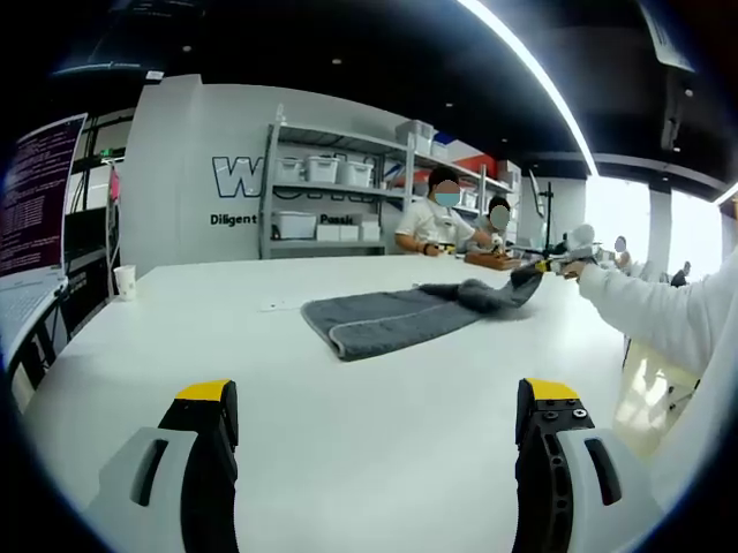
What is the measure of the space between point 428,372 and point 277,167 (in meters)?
2.28

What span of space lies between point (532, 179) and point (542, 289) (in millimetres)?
1345

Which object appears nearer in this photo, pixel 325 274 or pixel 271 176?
pixel 325 274

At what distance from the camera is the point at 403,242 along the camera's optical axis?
1640mm

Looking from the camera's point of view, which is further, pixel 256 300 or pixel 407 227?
pixel 407 227

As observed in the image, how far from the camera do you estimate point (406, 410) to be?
239 millimetres

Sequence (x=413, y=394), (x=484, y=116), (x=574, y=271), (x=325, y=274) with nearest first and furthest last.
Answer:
(x=413, y=394), (x=574, y=271), (x=325, y=274), (x=484, y=116)

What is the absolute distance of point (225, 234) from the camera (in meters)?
2.25

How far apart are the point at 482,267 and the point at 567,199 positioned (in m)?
5.54

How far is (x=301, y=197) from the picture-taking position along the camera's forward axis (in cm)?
265.4

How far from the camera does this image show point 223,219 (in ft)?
7.24

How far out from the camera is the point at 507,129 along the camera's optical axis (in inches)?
127.53

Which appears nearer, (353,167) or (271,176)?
(271,176)

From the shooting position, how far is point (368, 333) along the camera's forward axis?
403mm

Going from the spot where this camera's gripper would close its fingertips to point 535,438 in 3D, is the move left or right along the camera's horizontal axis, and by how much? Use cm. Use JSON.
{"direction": "right", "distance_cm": 6.0}

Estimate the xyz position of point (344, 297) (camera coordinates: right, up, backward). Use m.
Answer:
(-0.072, -0.052, -0.581)

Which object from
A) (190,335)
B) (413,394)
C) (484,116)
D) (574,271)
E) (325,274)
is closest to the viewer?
(413,394)

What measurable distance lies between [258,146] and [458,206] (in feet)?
9.06

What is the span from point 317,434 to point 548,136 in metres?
5.17

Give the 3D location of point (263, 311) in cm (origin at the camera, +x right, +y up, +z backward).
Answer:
(-23.3, -7.5, -47.4)

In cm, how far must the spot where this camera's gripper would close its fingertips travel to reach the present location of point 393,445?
12.8

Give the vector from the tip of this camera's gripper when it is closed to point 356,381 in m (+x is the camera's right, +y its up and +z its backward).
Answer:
(-0.019, -0.083, -0.163)

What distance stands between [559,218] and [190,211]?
23.150 feet

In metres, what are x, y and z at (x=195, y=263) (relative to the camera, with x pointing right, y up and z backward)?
(-1.914, 0.136, -2.107)

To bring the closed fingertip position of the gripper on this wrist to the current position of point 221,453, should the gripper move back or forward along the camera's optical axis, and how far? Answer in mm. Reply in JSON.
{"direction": "back", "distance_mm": 69}

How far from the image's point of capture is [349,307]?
1.703 feet

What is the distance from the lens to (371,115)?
9.368 feet
